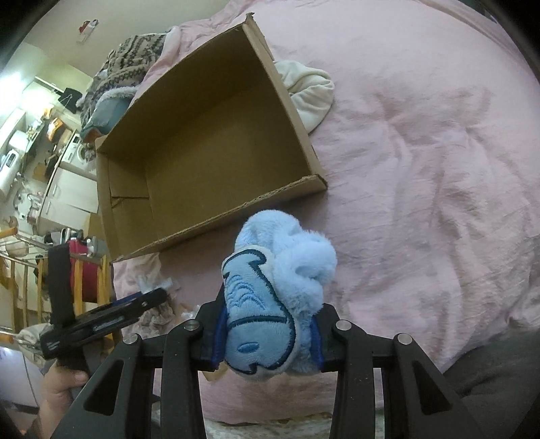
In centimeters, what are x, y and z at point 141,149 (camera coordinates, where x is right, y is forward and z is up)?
(-21.6, 28.5, 14.5)

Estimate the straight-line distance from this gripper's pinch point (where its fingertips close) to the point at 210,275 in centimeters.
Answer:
13.5

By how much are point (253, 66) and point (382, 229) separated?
0.23 meters

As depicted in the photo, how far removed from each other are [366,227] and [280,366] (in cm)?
13.7

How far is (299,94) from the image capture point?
220 mm

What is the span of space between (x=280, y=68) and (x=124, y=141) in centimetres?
25.6

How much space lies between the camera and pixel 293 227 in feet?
0.38

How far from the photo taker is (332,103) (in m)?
0.22

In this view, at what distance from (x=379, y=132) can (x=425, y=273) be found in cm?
16.1

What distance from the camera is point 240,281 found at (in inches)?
3.66

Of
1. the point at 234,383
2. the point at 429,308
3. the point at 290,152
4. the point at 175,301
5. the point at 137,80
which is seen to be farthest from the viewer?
the point at 137,80

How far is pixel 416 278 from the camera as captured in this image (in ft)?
0.45

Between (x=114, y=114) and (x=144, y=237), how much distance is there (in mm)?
528

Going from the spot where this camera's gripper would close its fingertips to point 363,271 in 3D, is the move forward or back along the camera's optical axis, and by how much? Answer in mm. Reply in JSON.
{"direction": "forward", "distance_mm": 28}

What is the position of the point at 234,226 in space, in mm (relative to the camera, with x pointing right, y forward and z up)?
(-40, 245, 9)

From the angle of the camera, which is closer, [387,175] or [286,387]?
[286,387]

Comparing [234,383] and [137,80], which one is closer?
[234,383]

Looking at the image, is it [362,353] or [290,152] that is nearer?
[362,353]

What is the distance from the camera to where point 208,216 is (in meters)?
0.27

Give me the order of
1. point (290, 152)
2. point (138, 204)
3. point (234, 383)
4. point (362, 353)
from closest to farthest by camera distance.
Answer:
point (362, 353) < point (234, 383) < point (290, 152) < point (138, 204)

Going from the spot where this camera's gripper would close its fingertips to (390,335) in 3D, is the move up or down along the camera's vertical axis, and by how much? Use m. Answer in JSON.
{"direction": "down", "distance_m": 0.043}

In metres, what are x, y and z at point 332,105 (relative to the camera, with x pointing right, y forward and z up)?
(0.083, 0.224, 0.167)

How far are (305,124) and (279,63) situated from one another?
0.12 metres

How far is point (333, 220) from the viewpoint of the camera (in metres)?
0.18

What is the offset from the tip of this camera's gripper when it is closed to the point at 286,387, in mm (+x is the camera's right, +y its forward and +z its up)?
(14, 16, -97)

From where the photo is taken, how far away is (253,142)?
0.786ft

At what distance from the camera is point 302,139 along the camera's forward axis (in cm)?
12.8
